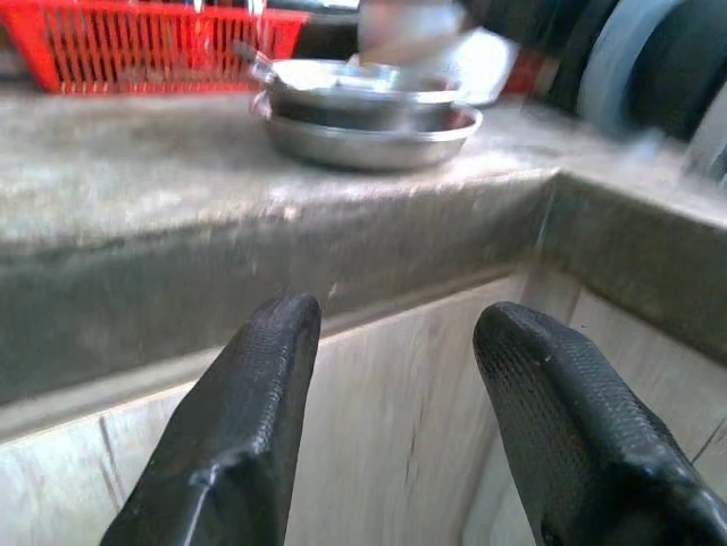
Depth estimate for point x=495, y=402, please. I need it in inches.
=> 3.6 inches.
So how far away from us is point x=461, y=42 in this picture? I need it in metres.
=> 0.504 metres.
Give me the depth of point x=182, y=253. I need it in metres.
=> 0.217 metres.
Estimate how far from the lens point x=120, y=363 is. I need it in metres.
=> 0.230 metres.
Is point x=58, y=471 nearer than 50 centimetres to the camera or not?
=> Yes.
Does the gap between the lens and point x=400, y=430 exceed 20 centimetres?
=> Yes.
